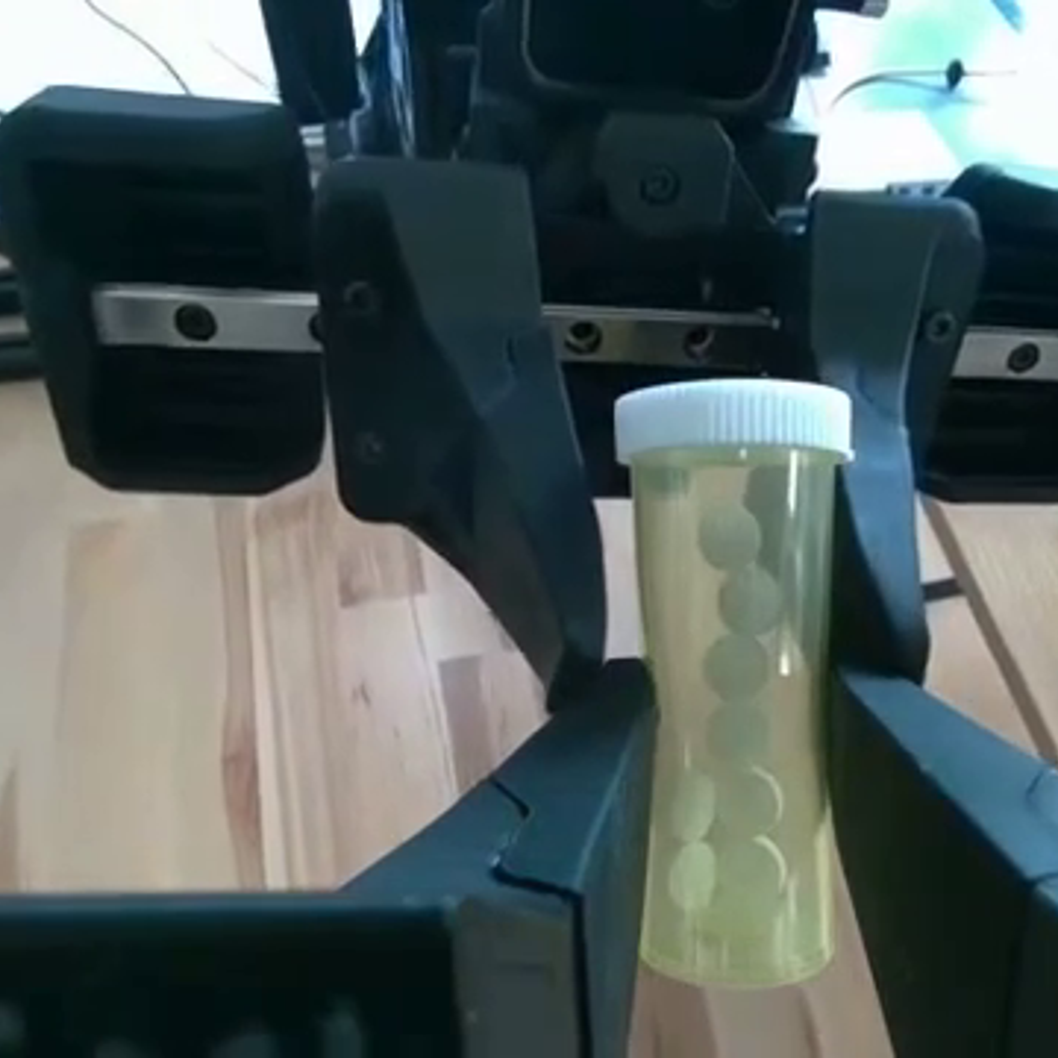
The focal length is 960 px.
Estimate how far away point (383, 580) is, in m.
0.50
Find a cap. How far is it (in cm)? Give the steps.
Location: (733, 418)
Edge pixels: (615, 426), (849, 417)
Apparent span = √((849 - 615)² + (426 - 417)²) = 234 px
True span ≈ 2.6 cm
Distance from the camera = focal length × true span / apparent span = 960 × 2.6 / 234 = 10.7 cm
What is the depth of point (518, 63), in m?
0.16
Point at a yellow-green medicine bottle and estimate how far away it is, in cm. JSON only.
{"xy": [733, 692], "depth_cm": 10.1}
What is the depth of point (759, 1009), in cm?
40.9
